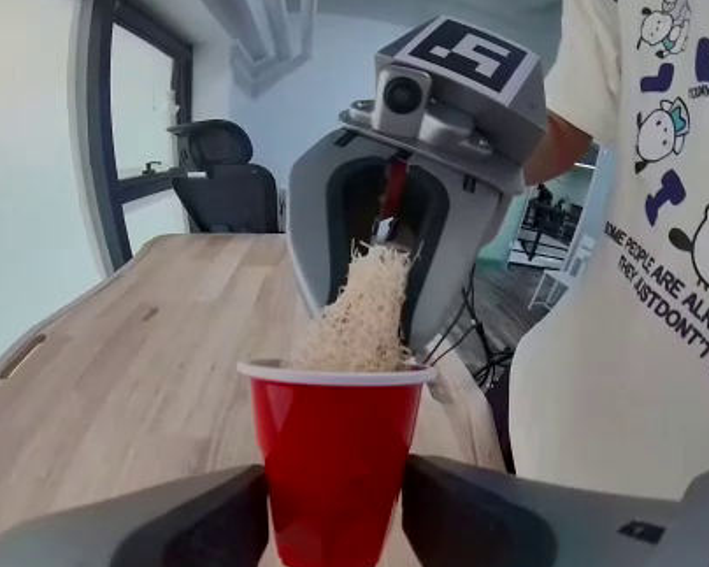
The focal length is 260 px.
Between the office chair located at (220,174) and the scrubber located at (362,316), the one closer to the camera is the scrubber.
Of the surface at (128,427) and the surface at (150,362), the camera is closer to the surface at (128,427).
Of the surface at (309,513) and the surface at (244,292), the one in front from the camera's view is the surface at (309,513).
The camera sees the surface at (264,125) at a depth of 95.5 inches.
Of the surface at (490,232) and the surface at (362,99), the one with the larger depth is the surface at (362,99).
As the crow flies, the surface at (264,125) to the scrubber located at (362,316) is 117.2 inches.
